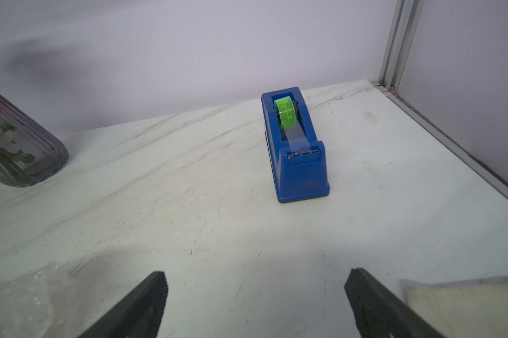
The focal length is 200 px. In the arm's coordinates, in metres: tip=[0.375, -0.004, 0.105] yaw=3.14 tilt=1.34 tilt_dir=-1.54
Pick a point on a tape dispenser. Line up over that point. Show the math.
Tape dispenser: pixel (299, 156)
Spot straight below the gripper: (272, 333)
Offset right in the image ≈ 0.041 m
Offset up in the image ≈ 0.118 m
Image right, in the arm's axes = (cos(yaw), sin(yaw)) = (cos(3.14), sin(3.14)) = (-1.000, 0.002)
Image up, in the arm's axes = (-sin(yaw), cos(yaw)) = (-0.002, -1.000)
Move = offset right × image right + offset up × image up = 0.041 × (-1.000, 0.002) + 0.118 × (-0.002, -1.000) = (-0.041, -0.118) m
Target = tip + move = (0.375, -0.004) + (-0.041, -0.118) = (0.334, -0.122) m
Distance to move = √((-0.041)² + (-0.118)²) = 0.125 m
Lined up before the move (within 0.02 m)? 0.125 ≥ 0.02, so no
